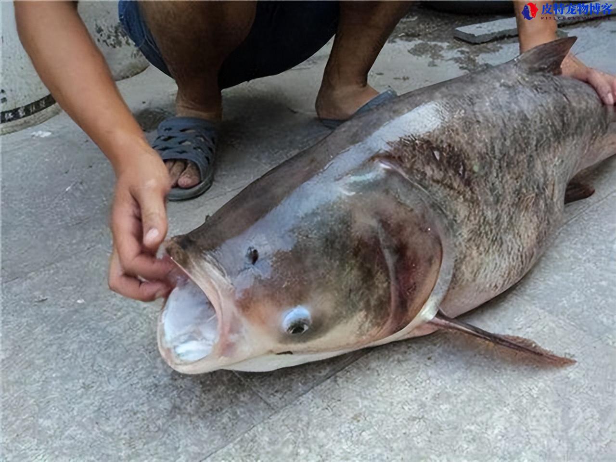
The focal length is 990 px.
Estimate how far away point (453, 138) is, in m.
1.25
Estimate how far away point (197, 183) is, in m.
1.66
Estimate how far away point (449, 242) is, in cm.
122.1
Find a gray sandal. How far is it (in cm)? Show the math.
Location: (188, 149)
Endpoints: (182, 117), (198, 195)
Size in pixels = √((198 − 182)² + (195 − 117)²) = 80 px
True size ≈ 14.0 cm
Depth = focal length × true size / size in pixels = 990 × 14.0 / 80 = 173.2 cm
